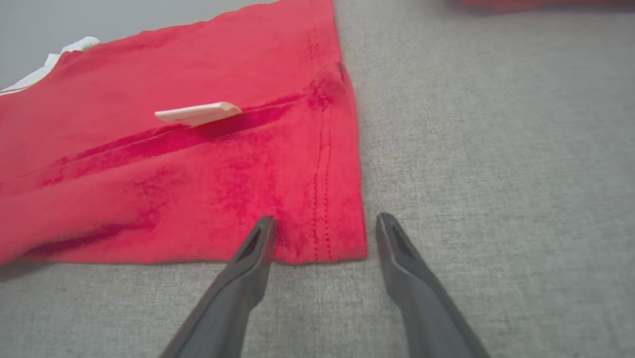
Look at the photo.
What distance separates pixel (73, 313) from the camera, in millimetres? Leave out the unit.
119
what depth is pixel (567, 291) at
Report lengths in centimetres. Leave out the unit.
8.1
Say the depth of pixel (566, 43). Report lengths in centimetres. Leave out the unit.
13.5
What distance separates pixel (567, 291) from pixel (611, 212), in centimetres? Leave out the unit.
3.4
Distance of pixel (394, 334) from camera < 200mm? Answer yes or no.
yes
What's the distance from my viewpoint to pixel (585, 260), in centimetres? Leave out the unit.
8.3
